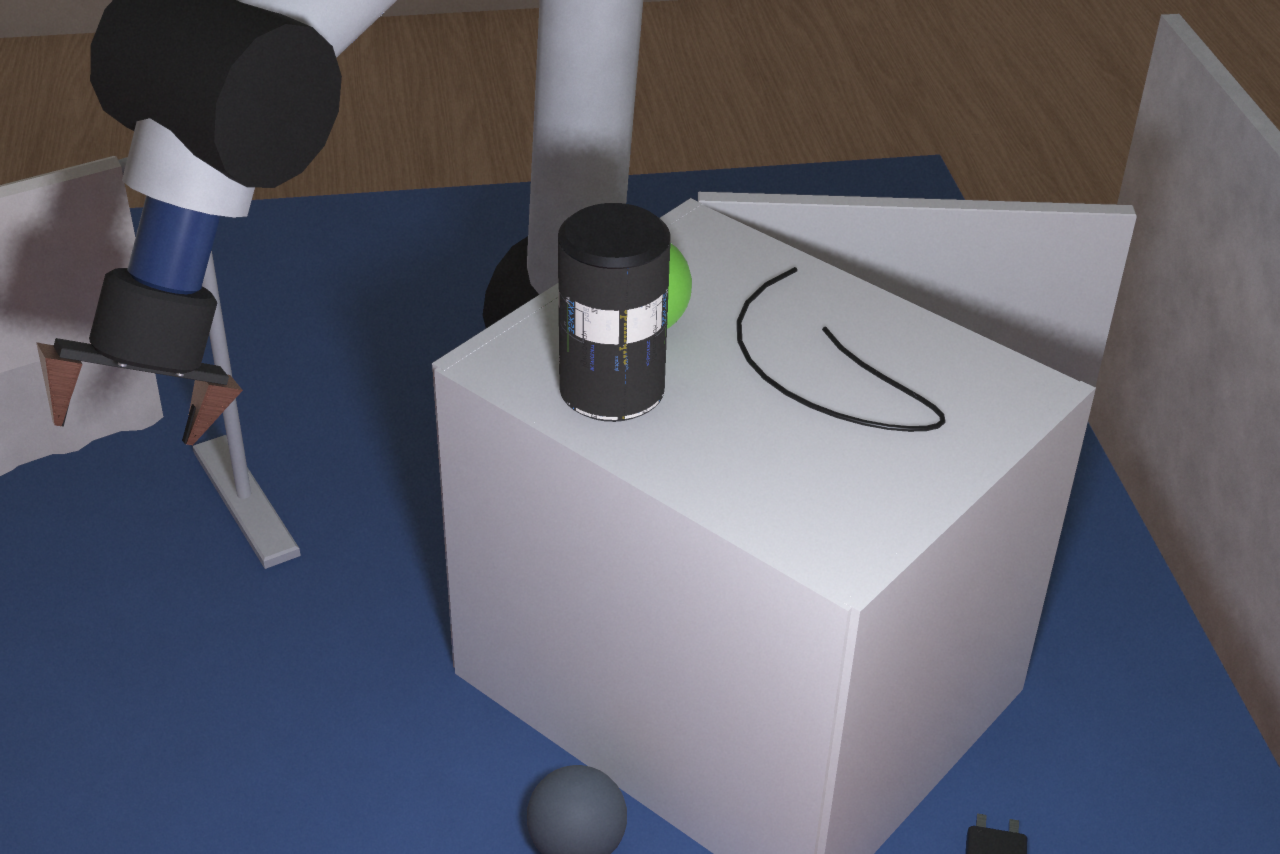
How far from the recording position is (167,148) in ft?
3.162

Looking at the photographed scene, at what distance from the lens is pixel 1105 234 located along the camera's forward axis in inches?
50.40

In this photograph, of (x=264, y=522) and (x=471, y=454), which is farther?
(x=264, y=522)

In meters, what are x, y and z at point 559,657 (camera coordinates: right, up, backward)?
(-0.055, -0.156, -1.184)

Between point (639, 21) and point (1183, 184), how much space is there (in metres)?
0.802

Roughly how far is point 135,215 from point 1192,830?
1157mm

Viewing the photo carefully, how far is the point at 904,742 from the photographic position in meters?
1.123

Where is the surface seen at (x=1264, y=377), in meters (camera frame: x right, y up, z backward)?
(0.600, 0.048, -1.674)

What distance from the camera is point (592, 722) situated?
1.197 metres

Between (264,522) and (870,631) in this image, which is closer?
(870,631)

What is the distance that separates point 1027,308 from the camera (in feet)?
4.345

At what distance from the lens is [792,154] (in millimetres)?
3512

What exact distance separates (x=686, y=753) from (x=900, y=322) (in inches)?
12.50

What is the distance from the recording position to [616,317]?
3.344ft

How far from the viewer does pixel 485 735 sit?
4.102ft

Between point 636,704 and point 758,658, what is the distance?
144 mm

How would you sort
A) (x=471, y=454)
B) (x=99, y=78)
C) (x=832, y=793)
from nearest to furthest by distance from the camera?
(x=99, y=78) < (x=832, y=793) < (x=471, y=454)
